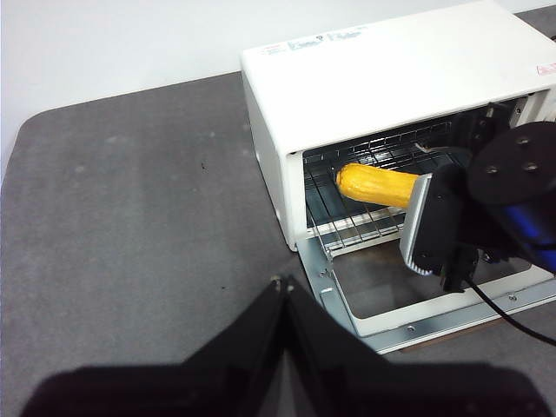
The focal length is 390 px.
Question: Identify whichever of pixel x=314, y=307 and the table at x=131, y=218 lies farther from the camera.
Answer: table at x=131, y=218

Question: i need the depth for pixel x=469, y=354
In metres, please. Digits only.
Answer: 0.437

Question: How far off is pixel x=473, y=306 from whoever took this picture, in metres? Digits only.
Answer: 0.424

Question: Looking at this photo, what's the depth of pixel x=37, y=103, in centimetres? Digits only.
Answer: 79.8

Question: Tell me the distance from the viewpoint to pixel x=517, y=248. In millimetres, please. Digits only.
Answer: 268

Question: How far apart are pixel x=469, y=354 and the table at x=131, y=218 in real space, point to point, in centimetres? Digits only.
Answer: 48.8

